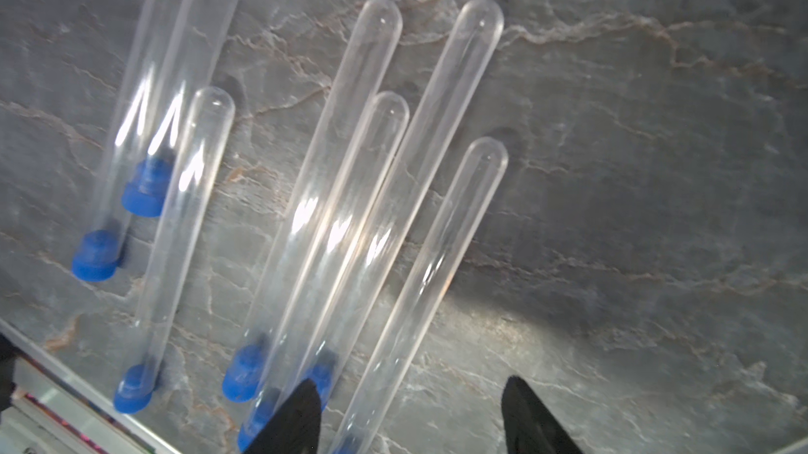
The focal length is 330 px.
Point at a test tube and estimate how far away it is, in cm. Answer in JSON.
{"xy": [205, 132], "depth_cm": 13.2}
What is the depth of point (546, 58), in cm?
10.1
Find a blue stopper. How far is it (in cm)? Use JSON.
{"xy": [97, 252], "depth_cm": 14.8}
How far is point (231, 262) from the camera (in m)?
0.145
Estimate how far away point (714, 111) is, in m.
0.094
